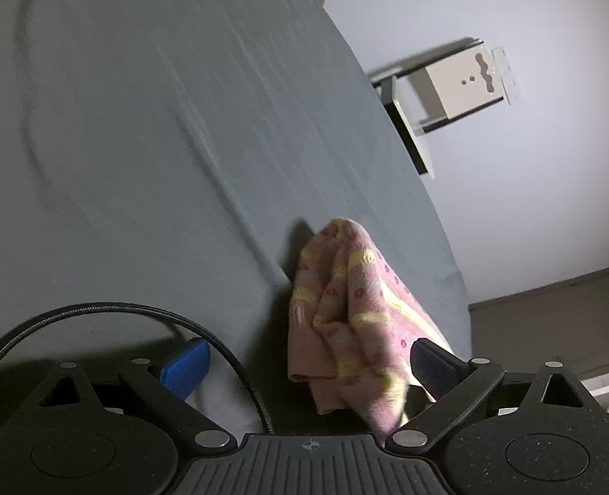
Q: How far back is pixel (479,297) relative to pixel (229,228), as seen by the camera? (in cm) Digits only.
A: 256.9
Q: How far back is pixel (385,144) relative to the grey-sheeted bed seen at (130,128), as seen by the camera? (in cm) Digits only.
A: 31.9
Q: How far back is pixel (498,54) relative to pixel (240,217), as seen by the camera? (in cm) Digits only.
A: 118.2
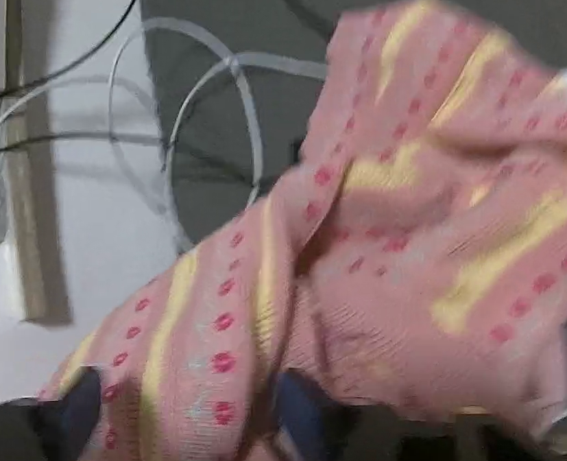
Q: How far back is pixel (64,209) relative to pixel (296,91), as seen by the camera? (in cm) Digits only.
A: 6.2
Q: How far back is pixel (116,235) relative to pixel (259,17), as seen by the camera? (in cm) Digits only.
A: 7.1
Q: How far back is pixel (117,84) relative to pixel (6,116), as seen by the camera? (in cm) Digits only.
A: 8.4
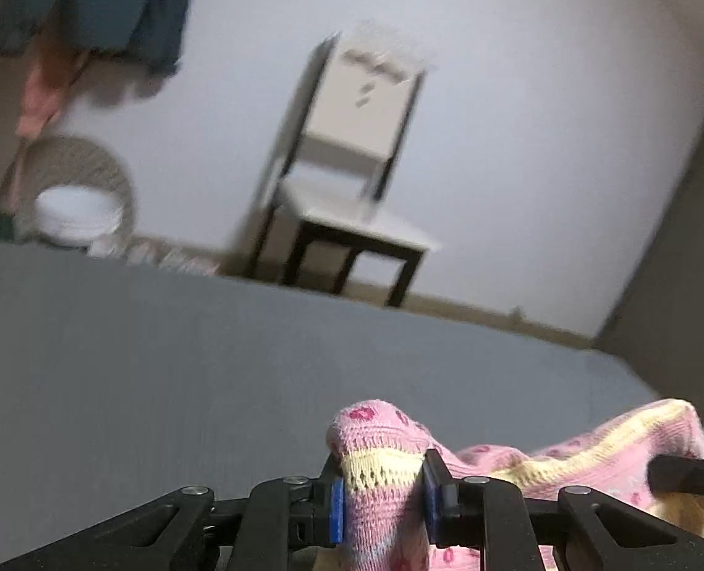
Q: How far back is pixel (650,237) relative to the grey bed cover seen at (107,370), as seen by the camera? (in cm) Digits only.
A: 208.5
Q: How far back is the white chair seen at (355,166) relative to the wicker basket seen at (76,159), as seen by the camera? (in cm) Digits only.
A: 33.6
Q: How far back is pixel (290,71) relative to pixel (596,371), as seen by the camera? (in cm) Digits only.
A: 77.9
